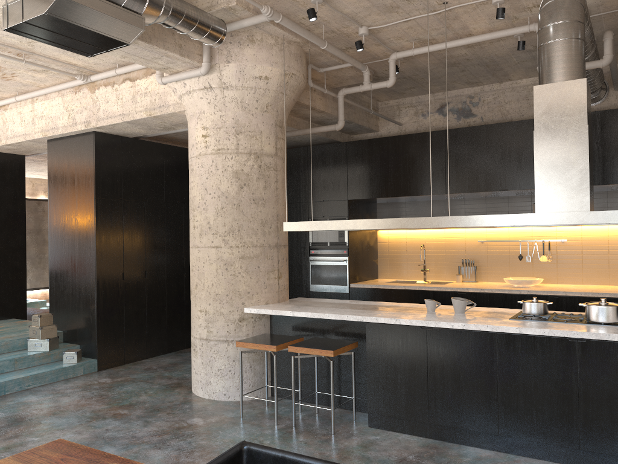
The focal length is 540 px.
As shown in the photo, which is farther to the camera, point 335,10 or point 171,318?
point 171,318

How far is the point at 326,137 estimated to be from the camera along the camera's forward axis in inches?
324

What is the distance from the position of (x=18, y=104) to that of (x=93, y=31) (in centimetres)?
459

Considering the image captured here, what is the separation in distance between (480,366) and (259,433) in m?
1.89

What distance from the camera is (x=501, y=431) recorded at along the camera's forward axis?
4.00 m

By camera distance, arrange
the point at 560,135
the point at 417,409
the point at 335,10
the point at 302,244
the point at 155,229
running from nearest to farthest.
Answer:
the point at 560,135 < the point at 417,409 < the point at 335,10 < the point at 155,229 < the point at 302,244

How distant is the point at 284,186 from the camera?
5817 millimetres

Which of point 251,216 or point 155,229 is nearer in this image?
point 251,216

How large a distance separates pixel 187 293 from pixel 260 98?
146 inches

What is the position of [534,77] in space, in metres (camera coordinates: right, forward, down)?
(3.11, 7.39, -2.14)

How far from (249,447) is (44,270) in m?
14.7

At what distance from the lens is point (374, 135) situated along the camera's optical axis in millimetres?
8686

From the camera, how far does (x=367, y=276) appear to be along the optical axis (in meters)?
8.29

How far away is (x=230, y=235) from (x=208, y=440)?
196cm

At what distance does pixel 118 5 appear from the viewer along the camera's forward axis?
361 centimetres

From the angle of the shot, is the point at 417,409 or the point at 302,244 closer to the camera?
the point at 417,409

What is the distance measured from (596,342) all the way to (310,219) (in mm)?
4959

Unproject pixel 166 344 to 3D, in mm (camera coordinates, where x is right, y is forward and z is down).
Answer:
(-2046, 7672, 1613)

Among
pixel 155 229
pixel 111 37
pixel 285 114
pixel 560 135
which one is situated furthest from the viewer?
pixel 155 229

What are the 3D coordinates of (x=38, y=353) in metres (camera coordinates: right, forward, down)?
(-3.24, 6.41, 1.46)

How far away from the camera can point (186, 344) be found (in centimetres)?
800

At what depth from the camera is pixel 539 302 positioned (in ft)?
14.5

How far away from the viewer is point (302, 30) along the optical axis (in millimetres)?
5031
